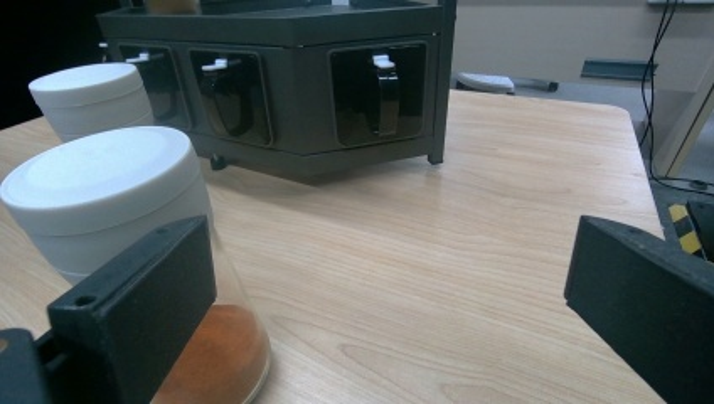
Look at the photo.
What depth would a depth sensor at the camera report for point (512,233) in inches?
Answer: 12.5 inches
Can you measure point (512,233) to point (625,63) in inches?
Answer: 55.8 inches
What is the distance between the camera and point (93,204) in inches?
Answer: 4.6 inches
Can you tell me whether point (207,17) or point (625,63) is closer to the camera?
Answer: point (207,17)
Which is further into the scene, point (270,295) or point (83,234)?
Answer: point (270,295)
Say whether point (312,86) is located less than 7 inches from the camera that shot this.
Answer: no
